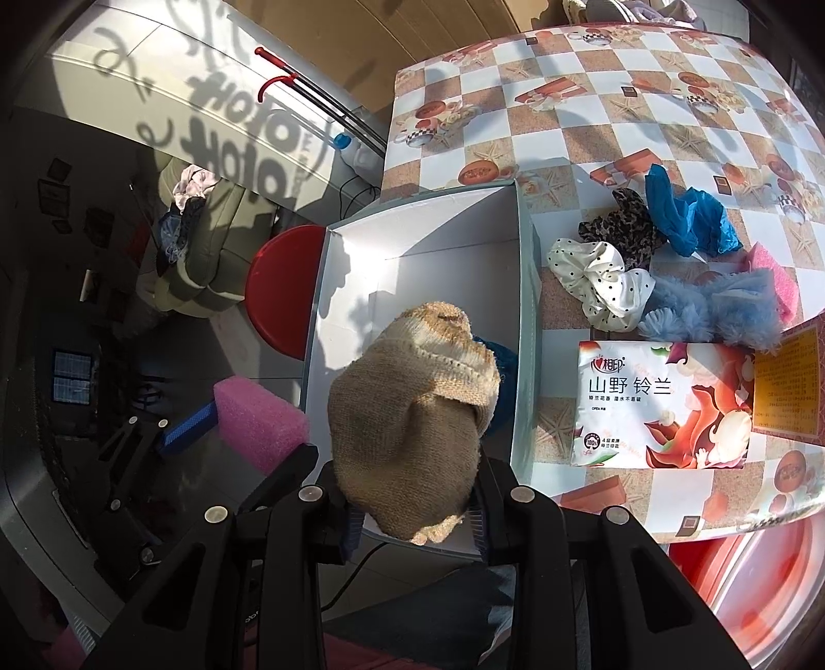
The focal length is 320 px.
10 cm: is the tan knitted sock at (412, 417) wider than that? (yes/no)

no

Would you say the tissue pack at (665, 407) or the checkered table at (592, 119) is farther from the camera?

I think the checkered table.

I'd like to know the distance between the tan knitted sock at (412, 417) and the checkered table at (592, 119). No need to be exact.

Roughly 42 cm.

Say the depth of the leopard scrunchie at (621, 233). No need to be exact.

The leopard scrunchie at (621, 233) sits about 23 cm away.

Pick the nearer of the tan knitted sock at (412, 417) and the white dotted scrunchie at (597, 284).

The tan knitted sock, I think.

